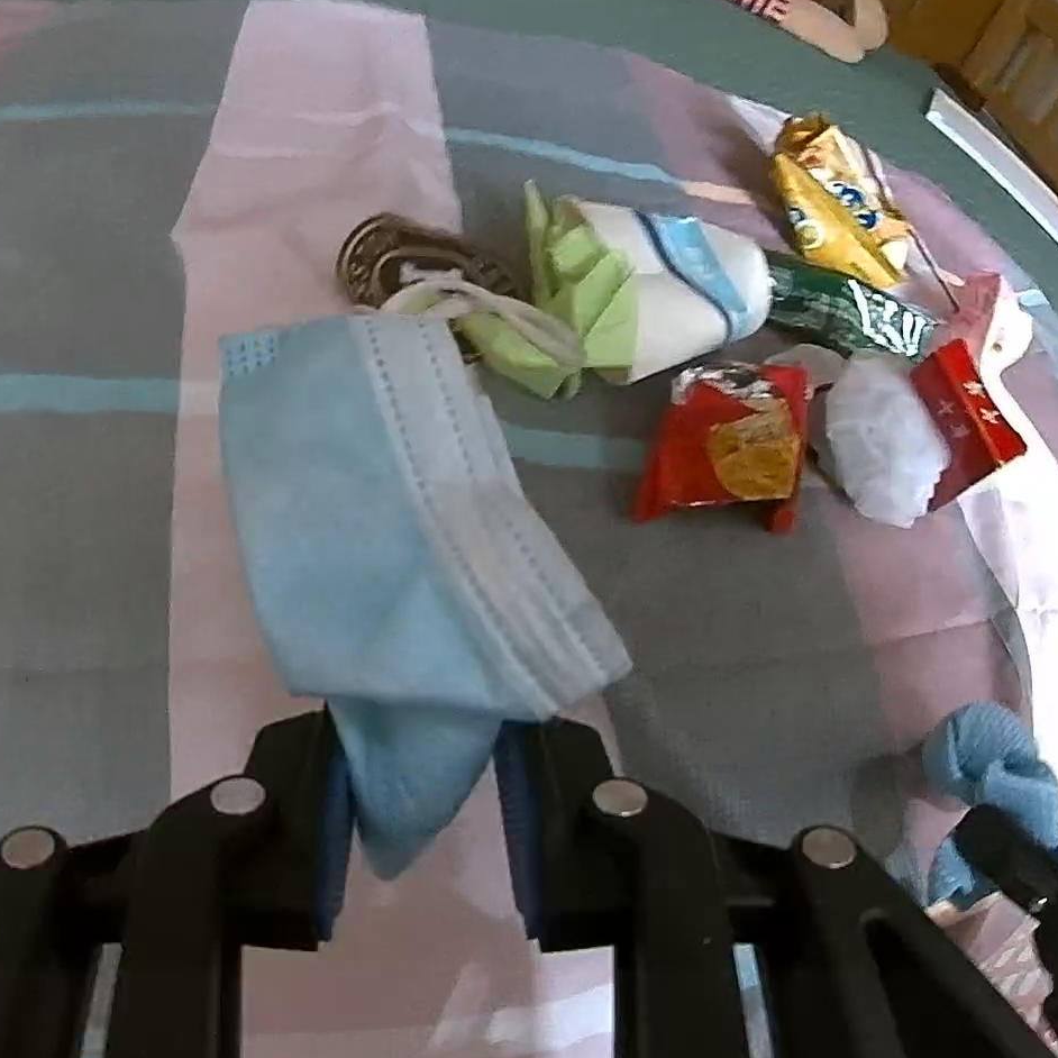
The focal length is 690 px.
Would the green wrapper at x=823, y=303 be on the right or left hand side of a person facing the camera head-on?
left
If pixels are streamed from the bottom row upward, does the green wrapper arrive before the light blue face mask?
no
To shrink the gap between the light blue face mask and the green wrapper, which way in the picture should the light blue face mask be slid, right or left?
right
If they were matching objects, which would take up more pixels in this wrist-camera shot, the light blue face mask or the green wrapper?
the light blue face mask
